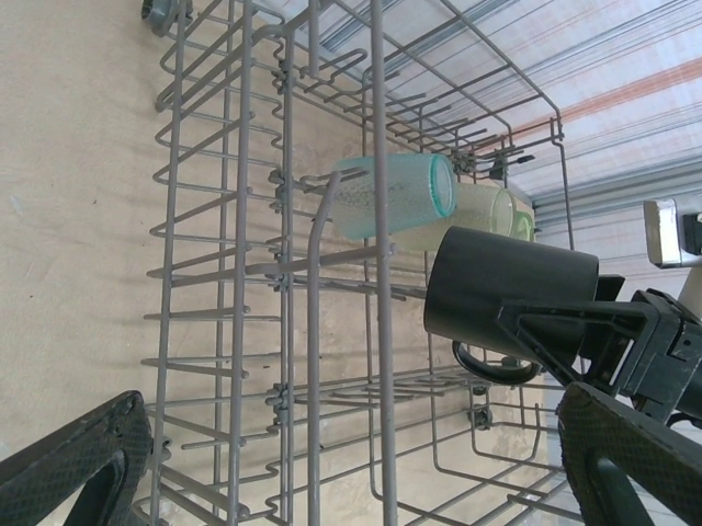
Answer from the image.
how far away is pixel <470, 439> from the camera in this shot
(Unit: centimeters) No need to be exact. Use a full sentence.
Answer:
The estimated depth of pixel <470, 439> from the camera is 60 centimeters.
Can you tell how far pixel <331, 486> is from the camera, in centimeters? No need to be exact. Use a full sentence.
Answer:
Pixel <331, 486> has a depth from the camera of 42 centimeters.
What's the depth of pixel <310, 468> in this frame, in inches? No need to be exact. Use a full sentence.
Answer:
The camera sees pixel <310, 468> at a depth of 6 inches.
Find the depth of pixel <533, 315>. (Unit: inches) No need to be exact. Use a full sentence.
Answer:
Along the camera's viewing axis, pixel <533, 315> is 10 inches out.
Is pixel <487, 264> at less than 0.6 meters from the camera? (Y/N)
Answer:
Y
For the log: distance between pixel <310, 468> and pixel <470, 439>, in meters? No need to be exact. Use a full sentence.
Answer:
Measured point to point, pixel <310, 468> and pixel <470, 439> are 0.51 meters apart.
